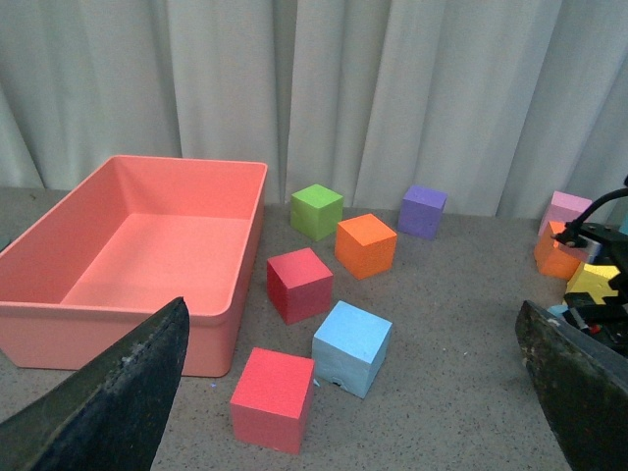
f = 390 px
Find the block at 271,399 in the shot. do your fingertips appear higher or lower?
higher
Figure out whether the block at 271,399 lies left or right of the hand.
left
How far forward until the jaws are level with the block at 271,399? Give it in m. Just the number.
0.134
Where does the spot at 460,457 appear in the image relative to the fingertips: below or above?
below
